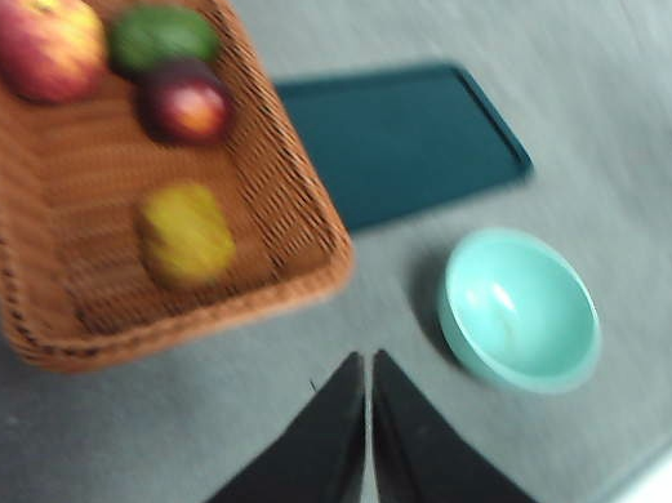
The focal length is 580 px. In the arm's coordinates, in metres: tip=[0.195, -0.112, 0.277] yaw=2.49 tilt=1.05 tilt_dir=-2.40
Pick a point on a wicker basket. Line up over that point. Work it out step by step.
Wicker basket: at (59, 174)
Spot straight below the gripper: below the image
Offset right in the image ≈ -0.148 m
Offset up in the image ≈ 0.223 m
Image right, in the arm's axes = (cos(yaw), sin(yaw)) = (cos(2.49), sin(2.49)) = (-0.795, 0.606)
Image up, in the arm's axes = (-sin(yaw), cos(yaw)) = (-0.606, -0.795)
Move = offset right · image right + offset up · image up = -0.148 · (-0.795, 0.606) + 0.223 · (-0.606, -0.795) = (-0.017, -0.267) m
Goal = tip + move = (0.195, -0.112) + (-0.017, -0.267) = (0.178, -0.379) m
Length of the move = √((-0.017)² + (-0.267)²) = 0.268 m
Lined up before moving (within 0.02 m)? 0.268 ≥ 0.02, so no
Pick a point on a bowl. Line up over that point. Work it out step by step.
Bowl: at (519, 316)
Spot straight below the gripper: below the image
Offset right in the image ≈ 0.204 m
Offset up in the image ≈ 0.184 m
Image right, in the arm's axes = (cos(yaw), sin(yaw)) = (cos(2.49), sin(2.49)) = (-0.795, 0.606)
Image up, in the arm's axes = (-sin(yaw), cos(yaw)) = (-0.606, -0.795)
Move = offset right · image right + offset up · image up = 0.204 · (-0.795, 0.606) + 0.184 · (-0.606, -0.795) = (-0.274, -0.023) m
Goal = tip + move = (0.195, -0.112) + (-0.274, -0.023) = (-0.079, -0.135) m
Length of the move = √((-0.274)² + (-0.023)²) = 0.275 m
Lined up before moving (within 0.02 m)? 0.275 ≥ 0.02, so no
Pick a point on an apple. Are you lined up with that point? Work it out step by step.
Apple: at (43, 32)
Spot straight below the gripper: below the image
Offset right in the image ≈ -0.169 m
Offset up in the image ≈ 0.279 m
Image right, in the arm's axes = (cos(yaw), sin(yaw)) = (cos(2.49), sin(2.49)) = (-0.795, 0.606)
Image up, in the arm's axes = (-sin(yaw), cos(yaw)) = (-0.606, -0.795)
Move = offset right · image right + offset up · image up = -0.169 · (-0.795, 0.606) + 0.279 · (-0.606, -0.795) = (-0.035, -0.324) m
Goal = tip + move = (0.195, -0.112) + (-0.035, -0.324) = (0.160, -0.436) m
Length of the move = √((-0.035)² + (-0.324)²) = 0.326 m
Lined up (within 0.02 m)? 0.326 ≥ 0.02, so no
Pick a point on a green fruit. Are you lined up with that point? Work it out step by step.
Green fruit: at (148, 36)
Spot straight below the gripper: below the image
Offset right in the image ≈ -0.112 m
Offset up in the image ≈ 0.321 m
Image right, in the arm's axes = (cos(yaw), sin(yaw)) = (cos(2.49), sin(2.49)) = (-0.795, 0.606)
Image up, in the arm's axes = (-sin(yaw), cos(yaw)) = (-0.606, -0.795)
Move = offset right · image right + offset up · image up = -0.112 · (-0.795, 0.606) + 0.321 · (-0.606, -0.795) = (-0.105, -0.323) m
Goal = tip + move = (0.195, -0.112) + (-0.105, -0.323) = (0.090, -0.435) m
Length of the move = √((-0.105)² + (-0.323)²) = 0.340 m
Lined up (within 0.02 m)? 0.340 ≥ 0.02, so no
